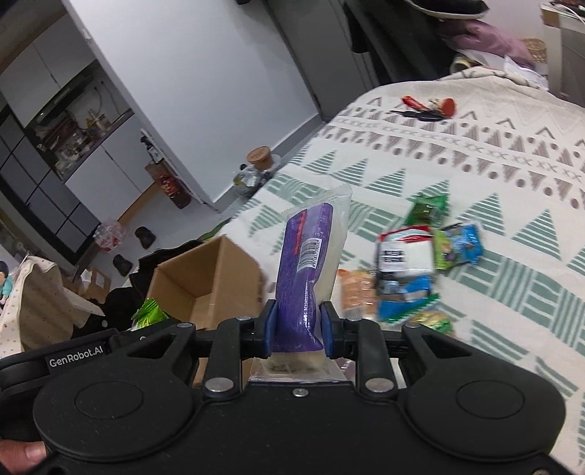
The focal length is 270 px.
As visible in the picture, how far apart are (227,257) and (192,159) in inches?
46.26

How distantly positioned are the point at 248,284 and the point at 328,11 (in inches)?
53.33

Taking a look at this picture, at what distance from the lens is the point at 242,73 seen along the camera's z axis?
1282 millimetres

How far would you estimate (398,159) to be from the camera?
441 mm

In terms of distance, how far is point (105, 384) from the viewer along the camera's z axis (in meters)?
0.05

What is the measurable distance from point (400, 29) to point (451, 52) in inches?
9.20

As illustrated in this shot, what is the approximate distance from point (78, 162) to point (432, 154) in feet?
8.51

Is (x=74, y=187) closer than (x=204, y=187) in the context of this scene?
No

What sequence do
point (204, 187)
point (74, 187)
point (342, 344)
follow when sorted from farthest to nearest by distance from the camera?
point (74, 187) → point (204, 187) → point (342, 344)

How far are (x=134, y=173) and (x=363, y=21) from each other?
229.5 cm

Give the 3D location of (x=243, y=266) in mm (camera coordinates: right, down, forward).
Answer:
(-74, 34, 356)

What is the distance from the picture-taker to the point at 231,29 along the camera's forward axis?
1116 mm

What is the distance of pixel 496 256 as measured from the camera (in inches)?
9.99

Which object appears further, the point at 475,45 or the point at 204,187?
the point at 204,187

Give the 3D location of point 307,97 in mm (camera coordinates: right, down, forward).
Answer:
(50, -926, 1596)

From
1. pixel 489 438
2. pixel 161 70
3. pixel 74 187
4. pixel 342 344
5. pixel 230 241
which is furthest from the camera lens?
pixel 74 187

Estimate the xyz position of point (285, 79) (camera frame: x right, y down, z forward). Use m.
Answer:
(-0.091, -0.975, 1.448)

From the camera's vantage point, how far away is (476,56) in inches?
19.56

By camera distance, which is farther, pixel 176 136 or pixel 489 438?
pixel 176 136

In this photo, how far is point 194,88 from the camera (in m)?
1.16

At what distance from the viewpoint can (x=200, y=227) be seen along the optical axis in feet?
4.98

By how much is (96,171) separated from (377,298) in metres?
2.55

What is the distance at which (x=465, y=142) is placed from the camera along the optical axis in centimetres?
39.2
